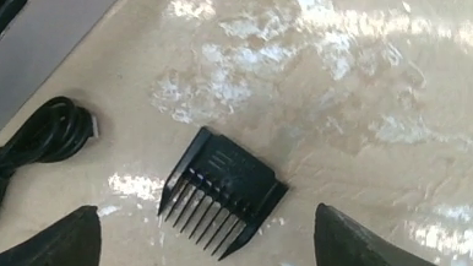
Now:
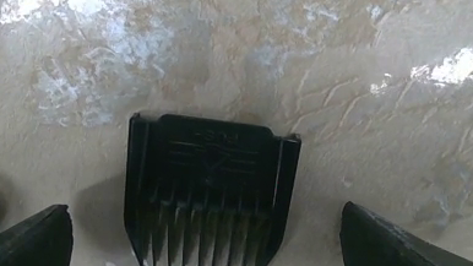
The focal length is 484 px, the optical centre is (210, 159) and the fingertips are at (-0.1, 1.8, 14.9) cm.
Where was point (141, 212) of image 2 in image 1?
[177, 184]
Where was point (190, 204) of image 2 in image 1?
[207, 193]
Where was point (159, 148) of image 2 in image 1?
[208, 151]
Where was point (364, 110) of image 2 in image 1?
[333, 191]
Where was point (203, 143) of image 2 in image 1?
[233, 161]
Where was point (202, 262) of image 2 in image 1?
[194, 233]
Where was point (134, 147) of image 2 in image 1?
[195, 144]
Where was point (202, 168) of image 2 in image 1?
[226, 174]
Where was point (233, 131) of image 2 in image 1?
[252, 163]
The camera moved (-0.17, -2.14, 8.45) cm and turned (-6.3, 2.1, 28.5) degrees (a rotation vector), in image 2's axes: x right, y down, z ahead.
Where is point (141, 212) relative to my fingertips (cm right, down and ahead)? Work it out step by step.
Same point in image 1: (177, 184)
Lens distortion: small
Without the rotation = (177, 184) rotated by (6.3, -2.1, -28.5) degrees = (163, 150)
Parallax in y = 150 - 212 = -62 px
Pixels from centre = 150 - 159 = -9 px
Depth = (focal length * move down - pixels from centre * move ahead) / parallax = (484 * (-2.14) - (-9) * 8.45) / (-62) = (-1035.76 - (-76.05)) / (-62) = -959.71 / (-62) = 15.5 cm
Right of the camera = (x - centre x) * depth / focal length = (141 - 210) * 15.5 / 484 = -2.2 cm
Down from the camera = (y - centre y) * depth / focal length = (212 - 159) * 15.5 / 484 = 1.7 cm
Offset = (right, down, depth) - fingertips = (-2.2, 1.7, 15.5) - (-0.1, 1.8, 14.9) = (-2.1, -0.1, 0.6) cm
Between the fingers? maybe
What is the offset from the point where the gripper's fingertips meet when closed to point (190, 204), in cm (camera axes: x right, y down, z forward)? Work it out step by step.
Same point in image 1: (207, 193)
Lens distortion: small
Without the rotation = (207, 193) rotated by (6.3, -2.1, -28.5) degrees = (194, 144)
Parallax in y = 144 - 204 = -60 px
Pixels from centre = 144 - 159 = -15 px
Depth = (focal length * move down - pixels from centre * move ahead) / parallax = (484 * (-2.14) - (-15) * 8.45) / (-60) = (-1035.76 - (-126.75)) / (-60) = -909.01 / (-60) = 15.2 cm
Right of the camera = (x - centre x) * depth / focal length = (190 - 210) * 15.2 / 484 = -0.6 cm
Down from the camera = (y - centre y) * depth / focal length = (204 - 159) * 15.2 / 484 = 1.4 cm
Offset = (right, down, depth) - fingertips = (-0.6, 1.4, 15.2) - (-0.1, 1.8, 14.9) = (-0.5, -0.4, 0.3) cm
Between the fingers? yes
